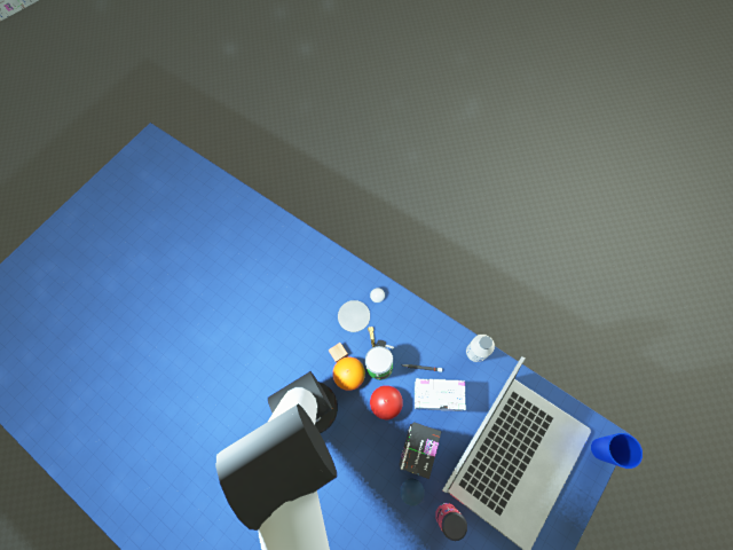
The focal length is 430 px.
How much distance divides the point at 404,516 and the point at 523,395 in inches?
16.10

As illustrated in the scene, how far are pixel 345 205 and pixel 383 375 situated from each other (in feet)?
3.982

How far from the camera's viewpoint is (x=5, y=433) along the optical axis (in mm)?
1790

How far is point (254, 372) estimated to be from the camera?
114.4 centimetres

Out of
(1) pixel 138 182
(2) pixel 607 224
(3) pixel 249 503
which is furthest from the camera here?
(2) pixel 607 224

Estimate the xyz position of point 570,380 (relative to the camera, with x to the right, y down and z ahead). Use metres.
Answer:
(0.833, 0.432, 1.745)

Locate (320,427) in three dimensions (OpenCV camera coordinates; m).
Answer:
(-0.114, 0.376, 1.052)

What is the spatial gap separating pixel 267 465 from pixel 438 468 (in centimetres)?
68.2

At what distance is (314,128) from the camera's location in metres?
2.269

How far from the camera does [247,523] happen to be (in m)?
0.471

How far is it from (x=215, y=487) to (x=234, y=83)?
2.137 metres

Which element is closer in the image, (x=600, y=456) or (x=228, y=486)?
(x=228, y=486)

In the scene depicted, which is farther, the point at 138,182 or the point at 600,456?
the point at 138,182

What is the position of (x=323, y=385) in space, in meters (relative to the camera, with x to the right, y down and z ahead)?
(-0.109, 0.281, 1.088)

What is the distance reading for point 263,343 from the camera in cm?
117.2

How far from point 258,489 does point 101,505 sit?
853mm

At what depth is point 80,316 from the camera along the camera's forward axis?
4.029 ft

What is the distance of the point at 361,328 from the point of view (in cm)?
116.8

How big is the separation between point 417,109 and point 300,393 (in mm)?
1865

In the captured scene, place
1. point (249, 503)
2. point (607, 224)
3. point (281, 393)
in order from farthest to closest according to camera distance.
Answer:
1. point (607, 224)
2. point (281, 393)
3. point (249, 503)

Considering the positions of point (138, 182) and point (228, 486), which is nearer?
point (228, 486)

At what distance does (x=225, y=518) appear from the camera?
1.024 metres

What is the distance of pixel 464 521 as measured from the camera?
34.59 inches
